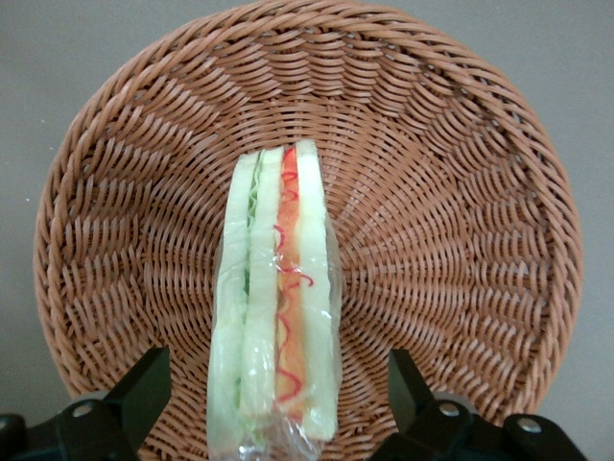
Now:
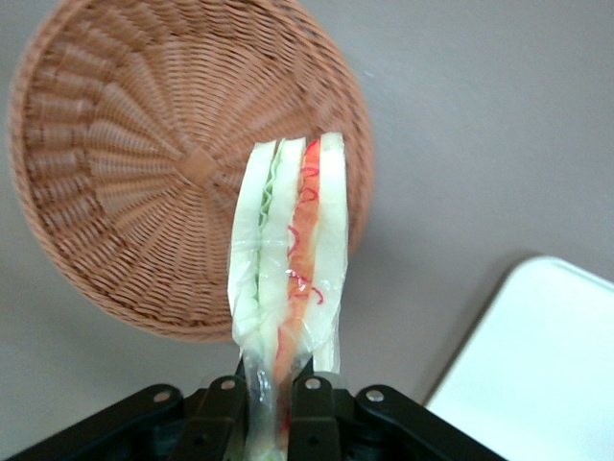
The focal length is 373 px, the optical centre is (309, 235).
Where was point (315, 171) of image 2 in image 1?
moved
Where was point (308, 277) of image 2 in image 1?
moved
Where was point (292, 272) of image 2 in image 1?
moved
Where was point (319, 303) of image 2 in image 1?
moved
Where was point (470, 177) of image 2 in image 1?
out of view
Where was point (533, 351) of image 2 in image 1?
out of view
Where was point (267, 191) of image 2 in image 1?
moved
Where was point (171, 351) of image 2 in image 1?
out of view
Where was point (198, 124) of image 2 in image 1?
hidden
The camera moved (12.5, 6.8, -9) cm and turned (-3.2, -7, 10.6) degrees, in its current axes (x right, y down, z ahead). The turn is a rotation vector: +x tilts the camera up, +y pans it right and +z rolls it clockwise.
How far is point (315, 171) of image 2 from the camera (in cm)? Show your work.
Same point in image 1: it moved, so can't triangulate
Depth ≈ 17.5 cm
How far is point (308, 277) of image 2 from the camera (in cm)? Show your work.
Same point in image 1: it moved, so can't triangulate
Depth ≈ 15.2 cm
